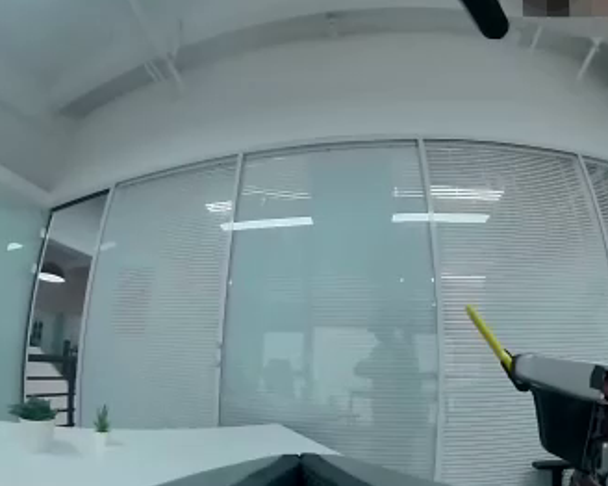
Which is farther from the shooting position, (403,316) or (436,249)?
(436,249)

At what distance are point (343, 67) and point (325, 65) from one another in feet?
0.48

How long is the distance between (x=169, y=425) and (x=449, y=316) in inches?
63.47

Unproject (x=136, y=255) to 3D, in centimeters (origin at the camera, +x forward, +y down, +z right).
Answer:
(175.6, 3.8, -113.1)

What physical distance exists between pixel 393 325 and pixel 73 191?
2.84m

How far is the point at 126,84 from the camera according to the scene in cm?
252.1

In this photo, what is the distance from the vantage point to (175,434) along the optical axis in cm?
82.7

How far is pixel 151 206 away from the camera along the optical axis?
1903 mm

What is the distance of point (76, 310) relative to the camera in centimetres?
211.6

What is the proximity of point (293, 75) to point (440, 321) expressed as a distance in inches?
80.70

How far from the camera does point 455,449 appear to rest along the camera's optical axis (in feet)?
3.16

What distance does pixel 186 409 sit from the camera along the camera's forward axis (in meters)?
1.26

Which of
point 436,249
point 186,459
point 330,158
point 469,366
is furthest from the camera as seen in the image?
point 330,158

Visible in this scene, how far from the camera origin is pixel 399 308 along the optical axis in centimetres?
129.3

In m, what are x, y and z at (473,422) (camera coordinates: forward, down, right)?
(1.003, 0.800, 0.815)

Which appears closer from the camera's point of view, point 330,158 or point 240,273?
point 240,273

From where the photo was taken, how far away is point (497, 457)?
0.90 m

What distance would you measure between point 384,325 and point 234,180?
1.28 meters

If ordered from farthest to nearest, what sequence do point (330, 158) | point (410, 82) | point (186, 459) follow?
1. point (410, 82)
2. point (330, 158)
3. point (186, 459)

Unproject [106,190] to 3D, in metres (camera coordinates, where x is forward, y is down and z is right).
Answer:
(2.096, -0.506, -1.604)

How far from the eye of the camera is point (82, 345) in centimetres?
156.2

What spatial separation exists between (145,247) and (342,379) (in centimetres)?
150.8

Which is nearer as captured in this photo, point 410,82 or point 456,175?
point 456,175
